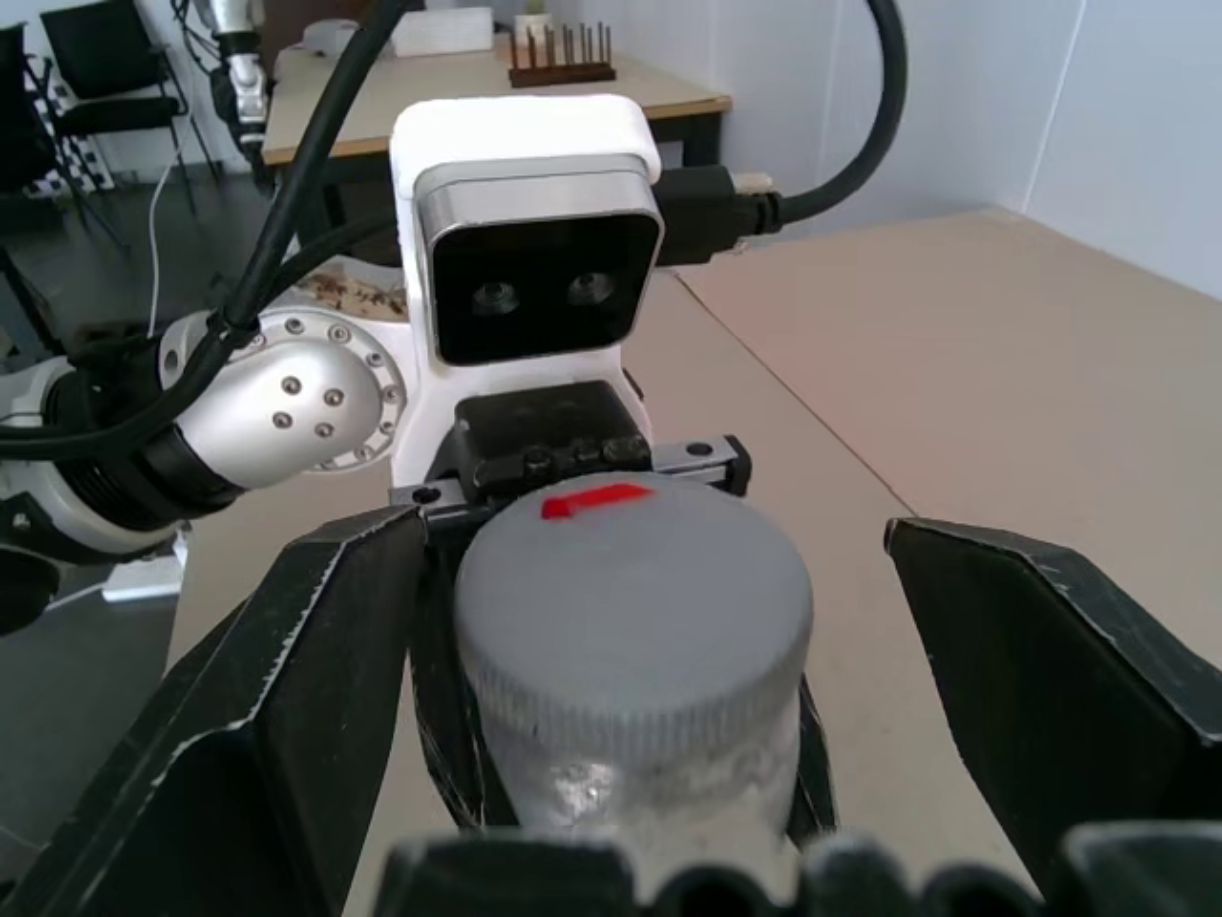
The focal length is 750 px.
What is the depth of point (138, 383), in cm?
22.5
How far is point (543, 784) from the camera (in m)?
0.084
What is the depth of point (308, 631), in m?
0.065
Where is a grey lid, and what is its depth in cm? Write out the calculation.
Location: (634, 629)
Edges: (457, 617), (810, 617)
Size in pixels = 810 - 457 = 353 px
True size ≈ 4.2 cm
Depth = focal length · true size / size in pixels = 750 · 4.2 / 353 = 8.9 cm
